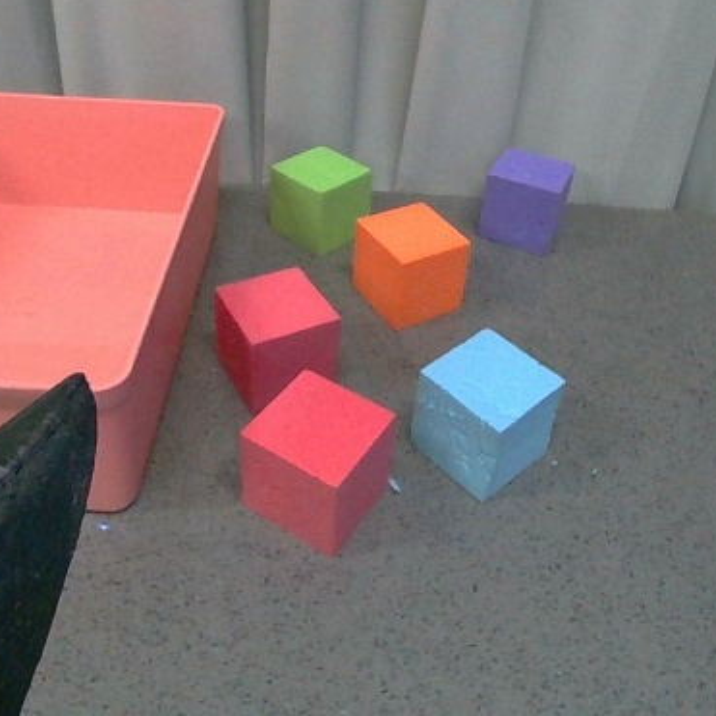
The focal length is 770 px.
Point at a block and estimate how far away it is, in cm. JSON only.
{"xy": [317, 446], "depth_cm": 38.5}
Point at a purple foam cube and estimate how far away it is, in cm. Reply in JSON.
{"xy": [527, 184], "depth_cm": 63.1}
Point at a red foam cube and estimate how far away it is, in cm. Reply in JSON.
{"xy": [278, 329], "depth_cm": 45.6}
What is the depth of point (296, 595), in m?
0.379
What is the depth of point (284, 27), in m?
0.629
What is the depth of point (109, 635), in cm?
35.6
